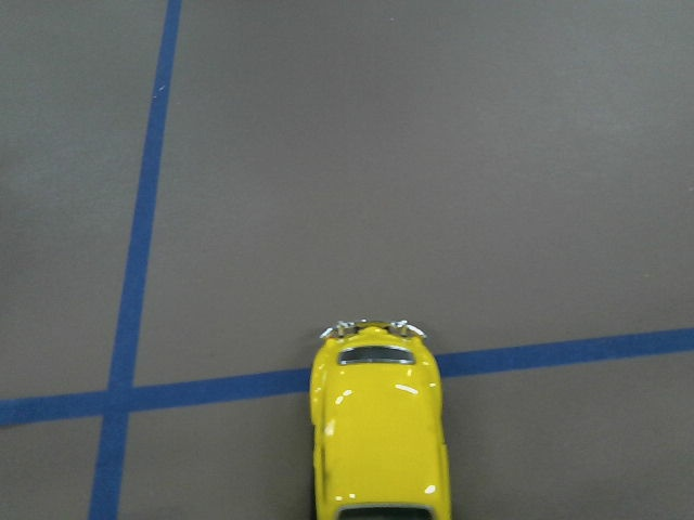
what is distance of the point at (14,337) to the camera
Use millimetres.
203 millimetres

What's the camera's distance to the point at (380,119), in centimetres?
26.3 centimetres

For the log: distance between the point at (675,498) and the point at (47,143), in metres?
0.318 metres

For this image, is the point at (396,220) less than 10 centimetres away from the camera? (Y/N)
N

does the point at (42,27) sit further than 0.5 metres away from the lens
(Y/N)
N

